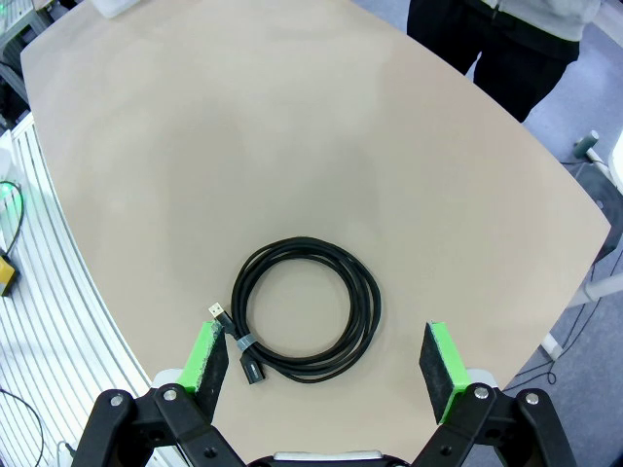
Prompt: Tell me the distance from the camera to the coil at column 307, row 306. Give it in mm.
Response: 378 mm

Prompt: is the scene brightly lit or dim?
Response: brightly lit

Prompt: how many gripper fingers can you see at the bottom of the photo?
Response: two

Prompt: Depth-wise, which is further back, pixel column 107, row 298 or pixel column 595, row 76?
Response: pixel column 595, row 76

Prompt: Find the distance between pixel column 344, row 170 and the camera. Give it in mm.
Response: 425 mm

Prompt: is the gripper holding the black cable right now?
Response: no, the cable is lying on the table.

